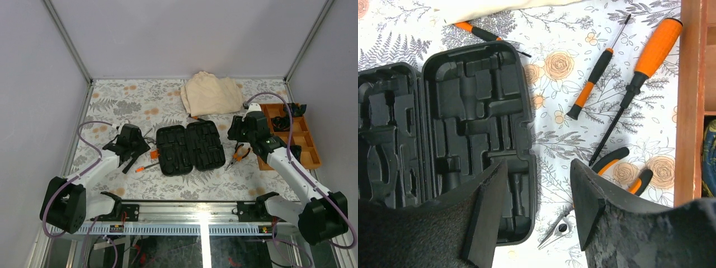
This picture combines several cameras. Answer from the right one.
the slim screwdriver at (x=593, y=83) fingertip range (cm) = 15.7
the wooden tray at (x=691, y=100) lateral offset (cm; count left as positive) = -15.3
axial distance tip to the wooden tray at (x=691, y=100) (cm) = 8.6
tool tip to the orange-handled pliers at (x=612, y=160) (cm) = 13.2
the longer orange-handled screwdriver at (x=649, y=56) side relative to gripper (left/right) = right
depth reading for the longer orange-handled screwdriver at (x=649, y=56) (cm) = 24.1
